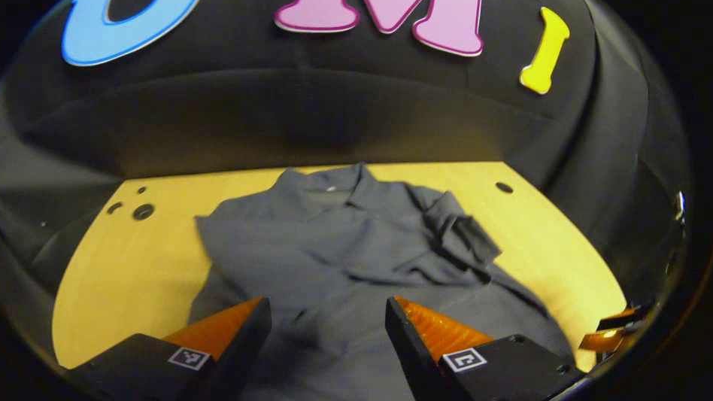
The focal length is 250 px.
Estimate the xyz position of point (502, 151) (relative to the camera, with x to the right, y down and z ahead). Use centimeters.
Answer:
(46.0, -16.7, 64.0)

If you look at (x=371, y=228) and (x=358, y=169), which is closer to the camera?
(x=371, y=228)

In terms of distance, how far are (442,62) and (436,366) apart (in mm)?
479

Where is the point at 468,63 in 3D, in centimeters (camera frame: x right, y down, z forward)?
(22.9, -29.8, 36.3)

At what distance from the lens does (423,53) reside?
33.5cm

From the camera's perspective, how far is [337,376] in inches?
7.39

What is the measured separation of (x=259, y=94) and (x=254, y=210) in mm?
235

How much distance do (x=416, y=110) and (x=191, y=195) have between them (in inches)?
19.83

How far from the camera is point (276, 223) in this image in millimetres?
392

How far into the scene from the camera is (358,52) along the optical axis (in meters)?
0.318

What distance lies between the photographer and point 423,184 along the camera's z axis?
536 mm

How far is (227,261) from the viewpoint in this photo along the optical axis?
28.7 cm

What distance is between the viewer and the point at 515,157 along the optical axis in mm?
679

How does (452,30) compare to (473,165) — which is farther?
(473,165)

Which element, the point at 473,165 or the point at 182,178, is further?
the point at 473,165

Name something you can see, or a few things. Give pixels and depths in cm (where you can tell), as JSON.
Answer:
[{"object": "yellow wooden table", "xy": [128, 273]}, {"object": "grey collared shirt", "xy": [338, 258], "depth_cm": 33.8}]

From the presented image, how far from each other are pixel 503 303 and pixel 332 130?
0.461m

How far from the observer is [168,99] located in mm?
283
